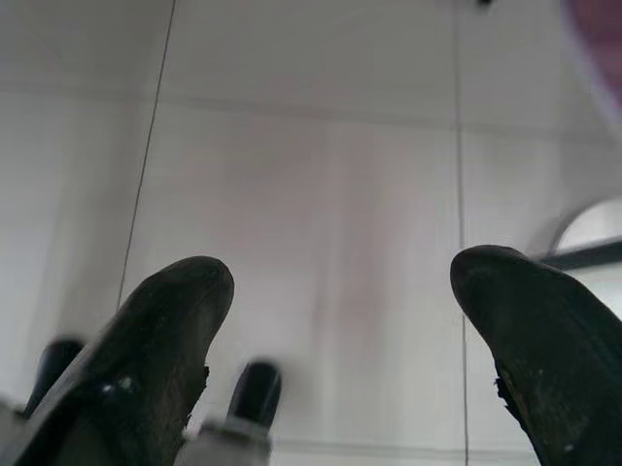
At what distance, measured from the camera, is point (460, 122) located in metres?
0.842

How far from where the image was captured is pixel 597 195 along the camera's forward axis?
832 millimetres

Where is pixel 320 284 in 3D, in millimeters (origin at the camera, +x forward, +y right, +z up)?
(678, 17, -101)

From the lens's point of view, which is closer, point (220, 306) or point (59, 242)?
point (220, 306)

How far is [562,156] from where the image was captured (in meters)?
0.847

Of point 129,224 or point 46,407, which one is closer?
point 46,407

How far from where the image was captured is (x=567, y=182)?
83.3 cm

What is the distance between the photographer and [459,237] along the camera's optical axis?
0.745 metres

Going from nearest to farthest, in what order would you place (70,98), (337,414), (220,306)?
(220,306)
(337,414)
(70,98)

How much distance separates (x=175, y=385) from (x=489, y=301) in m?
0.065

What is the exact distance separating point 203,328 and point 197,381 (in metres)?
0.010

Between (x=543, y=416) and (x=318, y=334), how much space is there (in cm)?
60.3

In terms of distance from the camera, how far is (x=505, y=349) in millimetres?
77

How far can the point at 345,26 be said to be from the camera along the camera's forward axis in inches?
35.30

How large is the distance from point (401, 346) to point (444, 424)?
0.137 m

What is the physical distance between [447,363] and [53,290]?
660 millimetres

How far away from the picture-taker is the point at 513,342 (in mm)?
74

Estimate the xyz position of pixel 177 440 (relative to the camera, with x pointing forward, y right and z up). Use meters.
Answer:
(0.070, -0.024, -0.038)

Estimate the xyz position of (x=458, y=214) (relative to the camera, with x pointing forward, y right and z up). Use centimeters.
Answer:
(76.7, 28.8, 2.3)

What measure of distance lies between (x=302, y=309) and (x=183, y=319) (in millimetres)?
601

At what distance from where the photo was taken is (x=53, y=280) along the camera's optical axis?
65.1 cm

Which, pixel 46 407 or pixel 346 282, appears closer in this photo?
pixel 46 407

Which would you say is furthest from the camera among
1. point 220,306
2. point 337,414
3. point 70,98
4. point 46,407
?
point 70,98
